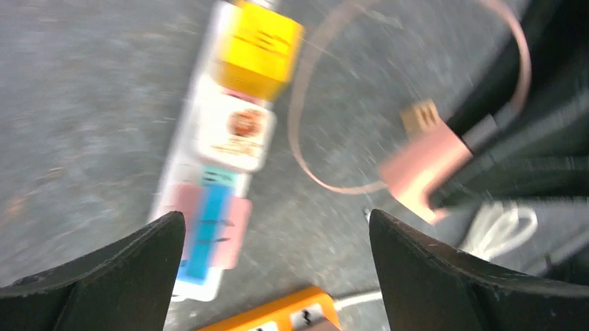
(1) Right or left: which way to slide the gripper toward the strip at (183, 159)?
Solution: left
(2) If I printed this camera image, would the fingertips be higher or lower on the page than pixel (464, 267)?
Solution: Higher
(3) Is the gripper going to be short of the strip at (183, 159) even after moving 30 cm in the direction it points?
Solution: No
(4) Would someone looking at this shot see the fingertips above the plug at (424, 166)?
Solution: No
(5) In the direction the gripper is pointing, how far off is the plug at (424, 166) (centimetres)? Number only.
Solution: 2.3
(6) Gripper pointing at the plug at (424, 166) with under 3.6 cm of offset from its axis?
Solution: No
